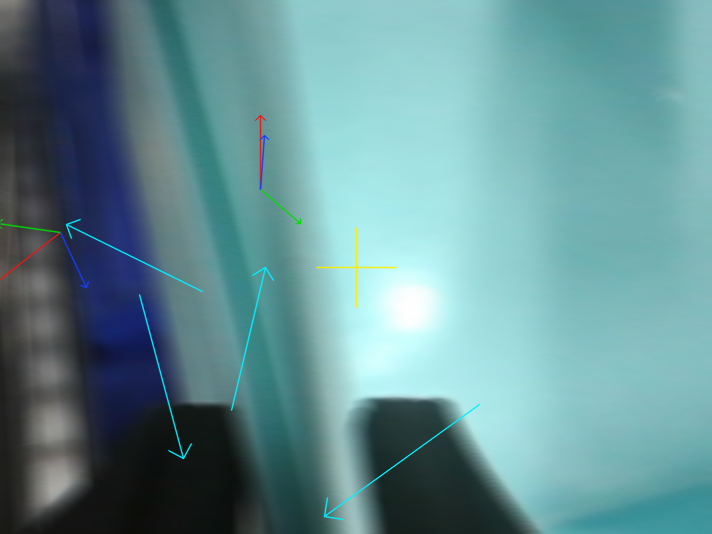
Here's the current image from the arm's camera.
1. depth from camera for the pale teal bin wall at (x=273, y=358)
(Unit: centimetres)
9.2
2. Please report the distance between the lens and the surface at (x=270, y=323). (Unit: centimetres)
9.3
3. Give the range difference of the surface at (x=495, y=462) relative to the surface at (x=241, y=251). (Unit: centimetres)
14.6
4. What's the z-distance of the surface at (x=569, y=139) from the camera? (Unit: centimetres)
22.3
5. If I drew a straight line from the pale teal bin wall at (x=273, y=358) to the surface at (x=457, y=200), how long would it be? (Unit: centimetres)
13.9
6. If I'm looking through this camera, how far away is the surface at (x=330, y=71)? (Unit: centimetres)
21.5
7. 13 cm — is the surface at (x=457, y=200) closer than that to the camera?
no
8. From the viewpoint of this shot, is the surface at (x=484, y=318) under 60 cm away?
yes
